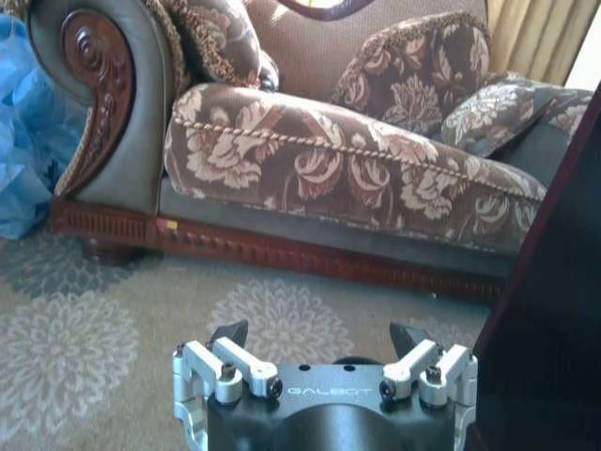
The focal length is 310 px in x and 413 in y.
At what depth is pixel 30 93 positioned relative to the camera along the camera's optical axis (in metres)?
0.966

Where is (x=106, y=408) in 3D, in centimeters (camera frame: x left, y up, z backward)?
(41.3, -28.3, -63.4)

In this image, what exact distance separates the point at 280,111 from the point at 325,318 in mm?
525

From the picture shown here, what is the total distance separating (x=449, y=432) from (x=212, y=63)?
88.4 centimetres

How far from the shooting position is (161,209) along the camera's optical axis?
0.901 metres

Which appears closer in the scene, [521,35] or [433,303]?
[433,303]

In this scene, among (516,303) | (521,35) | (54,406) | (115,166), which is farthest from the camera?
(521,35)

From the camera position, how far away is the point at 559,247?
0.653 metres

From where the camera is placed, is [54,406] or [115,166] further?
[115,166]

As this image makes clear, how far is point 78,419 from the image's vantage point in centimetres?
60.3

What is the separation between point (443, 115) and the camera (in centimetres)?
152.1

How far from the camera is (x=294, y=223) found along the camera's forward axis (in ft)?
3.221

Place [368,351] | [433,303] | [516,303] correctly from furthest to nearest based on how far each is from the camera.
[433,303] > [368,351] > [516,303]

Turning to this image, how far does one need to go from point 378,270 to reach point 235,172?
1.868 ft

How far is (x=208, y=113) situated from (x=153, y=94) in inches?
5.75

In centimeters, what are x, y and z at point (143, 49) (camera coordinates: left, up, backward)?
(39.4, 32.8, -74.7)

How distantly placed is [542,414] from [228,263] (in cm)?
93.9

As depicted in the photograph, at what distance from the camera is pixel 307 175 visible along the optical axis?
0.849m

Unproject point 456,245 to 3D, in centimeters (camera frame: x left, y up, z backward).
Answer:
(-51.0, -4.5, -101.4)

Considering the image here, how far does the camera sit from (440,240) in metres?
0.989

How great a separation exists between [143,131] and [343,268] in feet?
2.226

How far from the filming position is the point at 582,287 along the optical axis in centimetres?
66.1

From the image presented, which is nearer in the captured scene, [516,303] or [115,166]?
[516,303]
